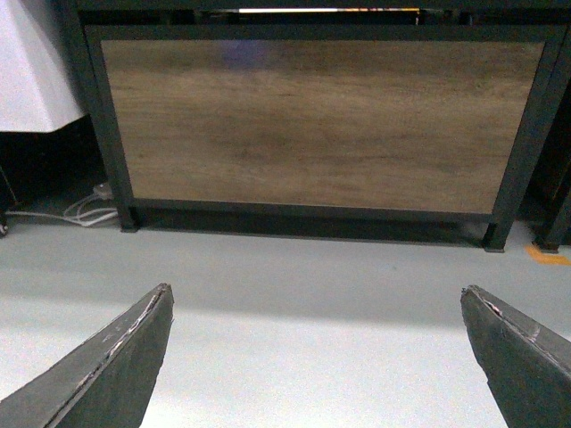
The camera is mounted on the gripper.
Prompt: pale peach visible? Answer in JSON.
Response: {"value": false}

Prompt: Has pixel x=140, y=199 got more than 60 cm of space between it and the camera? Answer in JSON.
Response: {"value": true}

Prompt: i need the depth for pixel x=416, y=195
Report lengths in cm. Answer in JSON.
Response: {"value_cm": 90.7}

